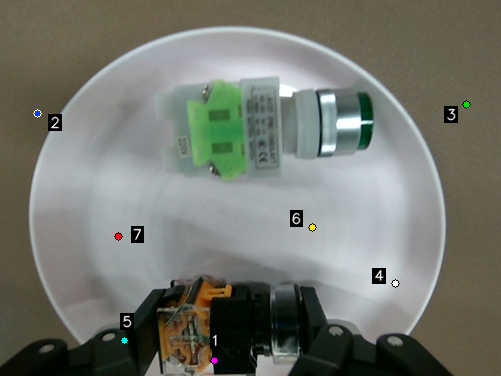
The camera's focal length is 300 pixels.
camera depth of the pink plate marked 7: 15.5 cm
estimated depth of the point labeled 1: 12.9 cm
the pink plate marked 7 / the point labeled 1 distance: 7.7 cm
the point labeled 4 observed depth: 14.8 cm
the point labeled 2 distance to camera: 14.2 cm
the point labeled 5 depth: 10.8 cm
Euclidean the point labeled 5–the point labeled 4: 12.4 cm
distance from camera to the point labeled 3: 13.4 cm
